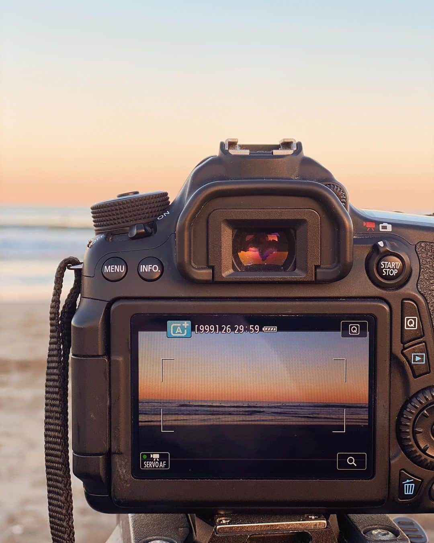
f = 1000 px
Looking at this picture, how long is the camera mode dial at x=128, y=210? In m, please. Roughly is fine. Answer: ~0.02 metres.
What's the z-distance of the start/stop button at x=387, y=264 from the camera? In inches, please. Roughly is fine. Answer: ~11 inches.
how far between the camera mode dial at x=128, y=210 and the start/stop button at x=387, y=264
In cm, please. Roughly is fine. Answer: ~7 centimetres.
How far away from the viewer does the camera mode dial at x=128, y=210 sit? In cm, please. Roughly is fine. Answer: ~28 centimetres.
